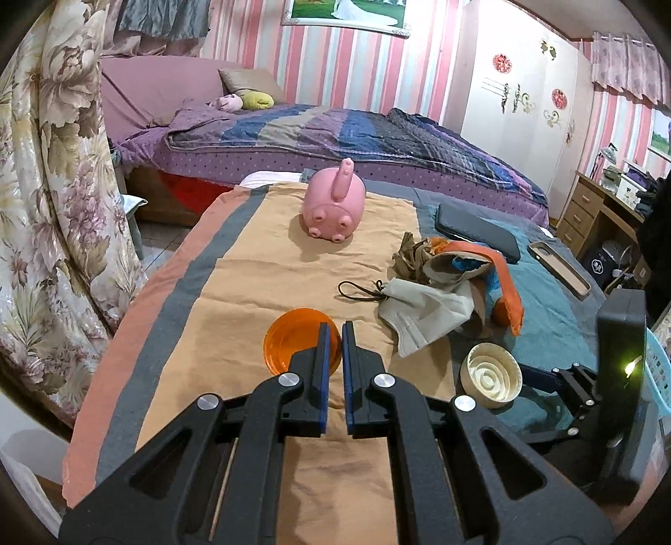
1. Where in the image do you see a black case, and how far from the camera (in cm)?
x=476, y=234, 34.4 centimeters
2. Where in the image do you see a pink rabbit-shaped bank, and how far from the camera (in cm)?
x=335, y=206, 27.8 centimeters
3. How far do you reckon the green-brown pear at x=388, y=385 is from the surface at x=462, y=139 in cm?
not visible
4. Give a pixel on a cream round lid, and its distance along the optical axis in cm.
x=490, y=379, 17.5 centimeters
